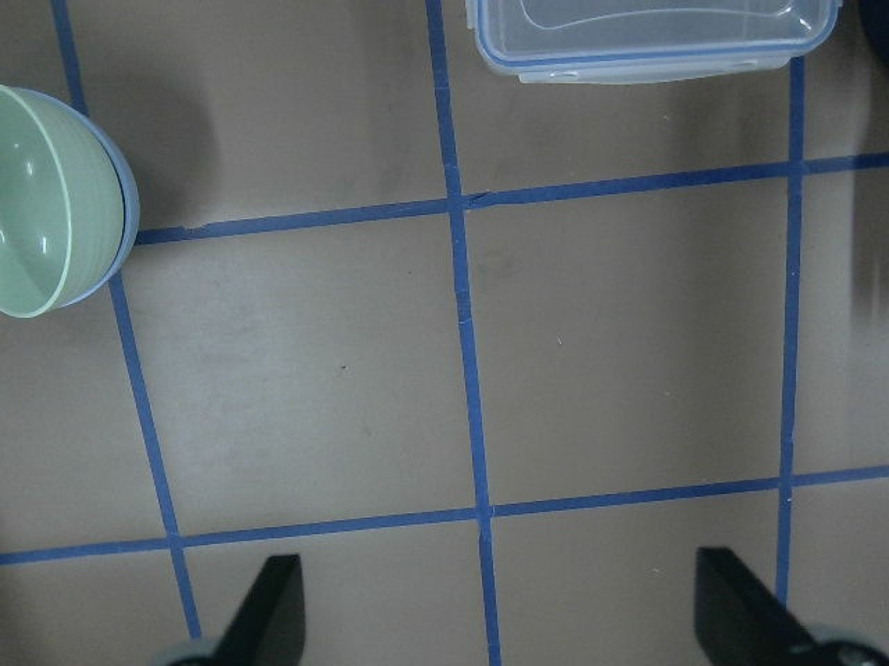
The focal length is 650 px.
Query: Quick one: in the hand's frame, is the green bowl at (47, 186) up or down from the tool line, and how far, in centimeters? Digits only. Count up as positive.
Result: +12.8
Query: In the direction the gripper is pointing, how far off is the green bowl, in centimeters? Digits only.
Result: 28.0
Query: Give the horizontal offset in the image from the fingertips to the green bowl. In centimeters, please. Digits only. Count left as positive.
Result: +28.1
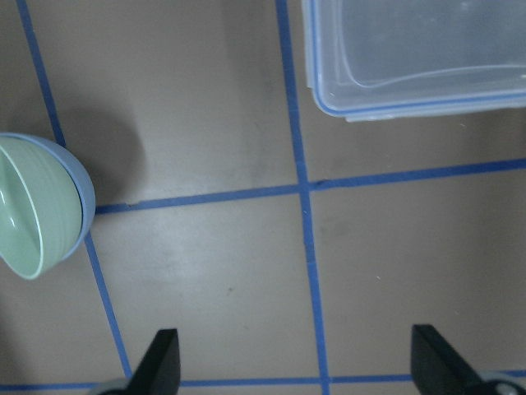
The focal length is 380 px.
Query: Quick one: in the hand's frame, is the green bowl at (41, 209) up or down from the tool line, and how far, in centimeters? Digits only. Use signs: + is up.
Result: +3.4
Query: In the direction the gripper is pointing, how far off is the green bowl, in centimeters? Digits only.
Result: 14.9
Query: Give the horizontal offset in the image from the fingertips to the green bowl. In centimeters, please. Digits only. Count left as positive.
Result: +19.3
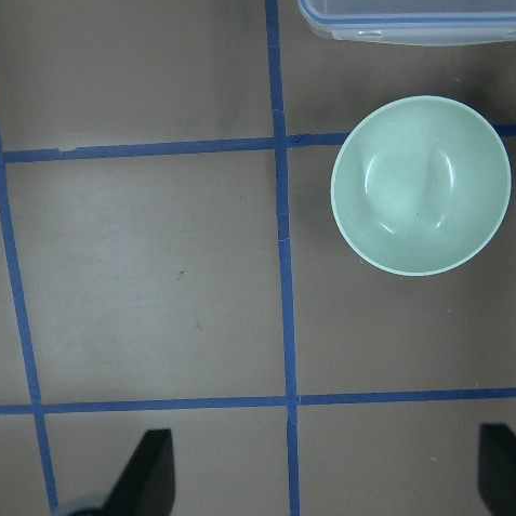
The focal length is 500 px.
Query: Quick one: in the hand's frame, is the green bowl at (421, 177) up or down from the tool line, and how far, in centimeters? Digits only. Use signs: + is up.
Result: +9.7
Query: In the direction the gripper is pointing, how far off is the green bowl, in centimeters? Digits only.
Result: 27.8
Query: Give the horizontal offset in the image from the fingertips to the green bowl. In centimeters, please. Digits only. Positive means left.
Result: -10.1
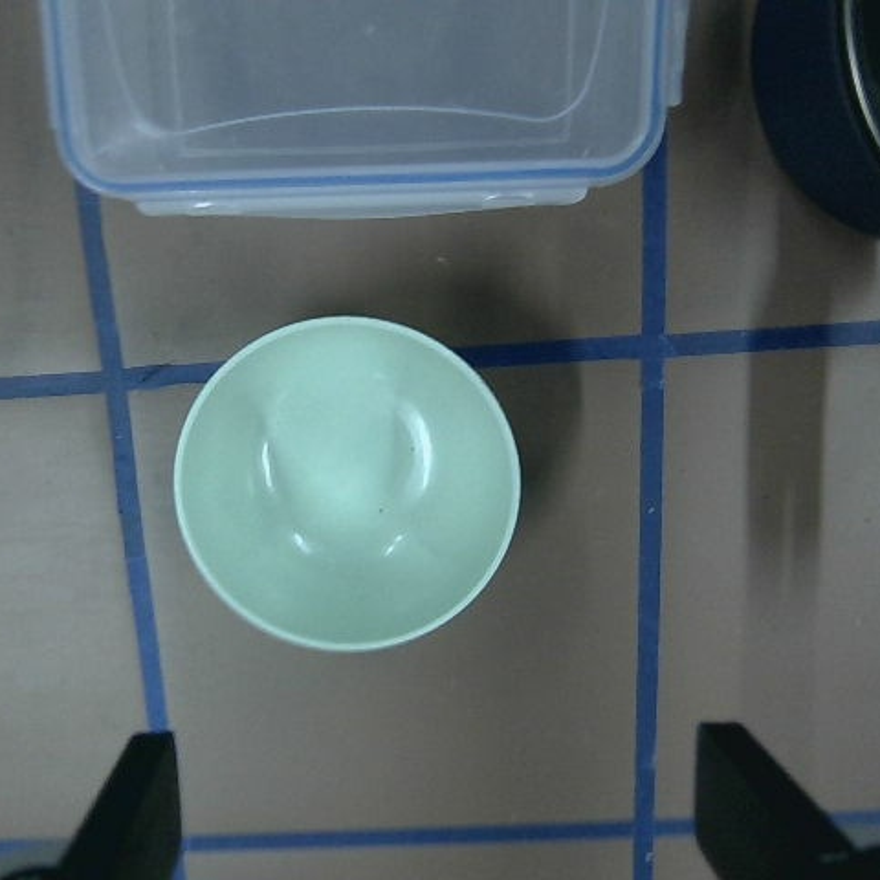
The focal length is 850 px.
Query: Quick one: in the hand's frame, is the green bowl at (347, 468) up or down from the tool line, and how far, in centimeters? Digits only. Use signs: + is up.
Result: +2.3
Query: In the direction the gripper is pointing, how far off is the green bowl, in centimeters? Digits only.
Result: 22.6
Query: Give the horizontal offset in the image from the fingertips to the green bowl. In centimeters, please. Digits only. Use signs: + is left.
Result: +2.4
